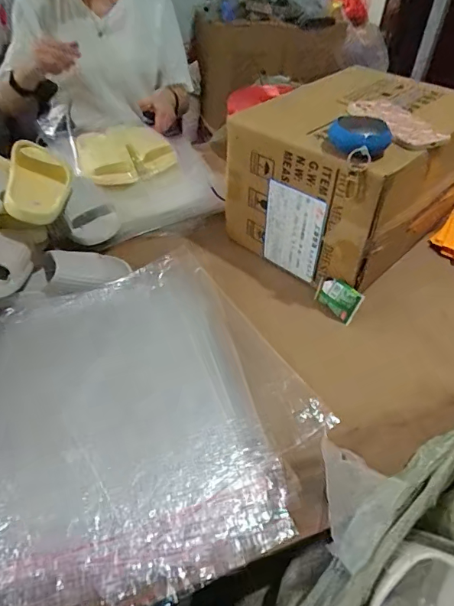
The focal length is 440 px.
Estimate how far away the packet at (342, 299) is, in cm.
71.2
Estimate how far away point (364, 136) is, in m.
0.59
